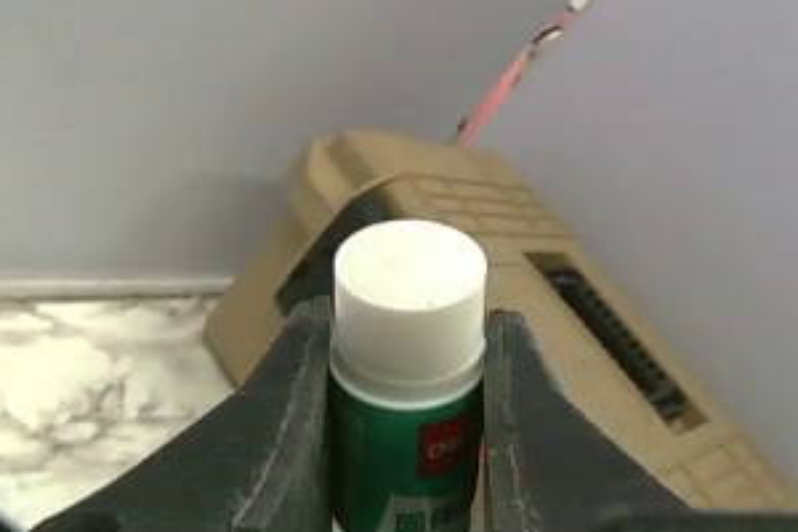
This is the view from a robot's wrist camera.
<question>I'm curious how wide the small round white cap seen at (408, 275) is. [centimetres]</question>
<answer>roughly 1.7 cm</answer>
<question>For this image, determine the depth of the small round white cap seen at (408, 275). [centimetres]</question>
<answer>roughly 12.0 cm</answer>
